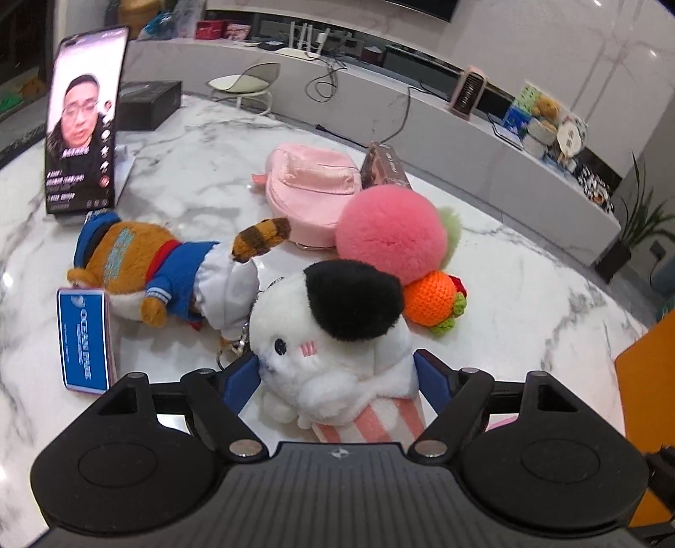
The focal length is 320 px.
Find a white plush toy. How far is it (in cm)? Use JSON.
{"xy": [331, 343], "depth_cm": 11.2}
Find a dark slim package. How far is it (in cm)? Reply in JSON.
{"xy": [383, 168], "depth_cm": 27.0}
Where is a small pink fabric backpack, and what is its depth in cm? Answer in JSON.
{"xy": [310, 183], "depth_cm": 25.2}
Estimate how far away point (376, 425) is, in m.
0.113
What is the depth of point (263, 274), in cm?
23.3
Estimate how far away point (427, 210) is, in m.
0.213
